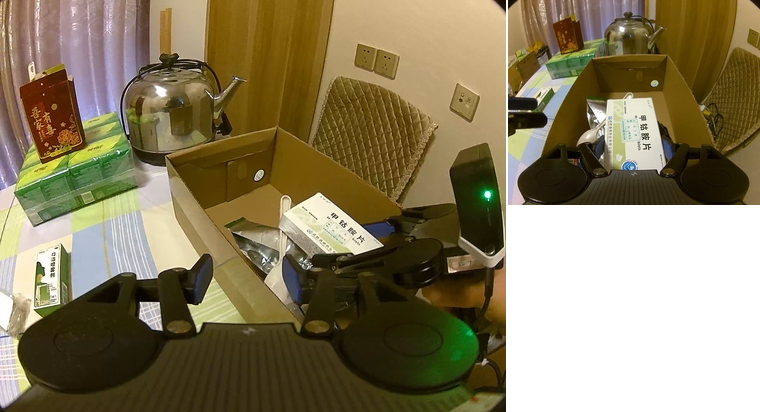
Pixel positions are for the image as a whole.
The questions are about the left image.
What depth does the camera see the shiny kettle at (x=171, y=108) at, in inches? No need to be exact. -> 18
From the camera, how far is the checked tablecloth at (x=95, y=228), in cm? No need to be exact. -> 36
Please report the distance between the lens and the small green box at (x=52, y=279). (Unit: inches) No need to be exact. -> 10
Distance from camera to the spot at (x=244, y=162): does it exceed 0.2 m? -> yes
